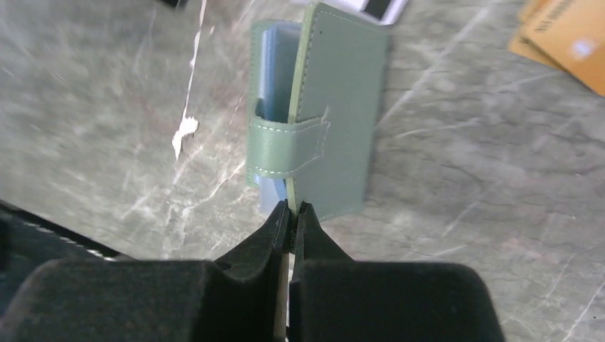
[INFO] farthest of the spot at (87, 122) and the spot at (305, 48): the spot at (87, 122)
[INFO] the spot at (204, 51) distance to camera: 20 centimeters
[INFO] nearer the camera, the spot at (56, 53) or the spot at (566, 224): the spot at (566, 224)
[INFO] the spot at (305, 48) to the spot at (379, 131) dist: 9 centimeters
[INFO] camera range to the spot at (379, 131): 19 centimeters
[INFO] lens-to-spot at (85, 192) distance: 25 centimeters
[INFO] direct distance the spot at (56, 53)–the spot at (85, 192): 11 centimeters
